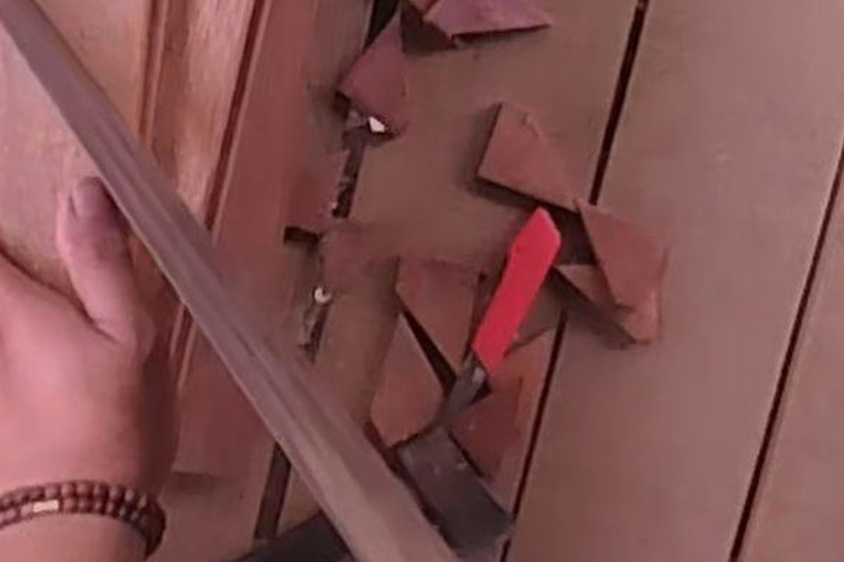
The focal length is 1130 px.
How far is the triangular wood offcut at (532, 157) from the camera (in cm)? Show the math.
Opposite edges: (477, 170), (577, 206)
Actual size ≈ 8.6 cm
Size in pixels = √((577 − 477)² + (206 − 170)²) = 106 px
Distance from the camera = focal length × actual size / size in pixels = 1130 × 8.6 / 106 = 91.7 cm
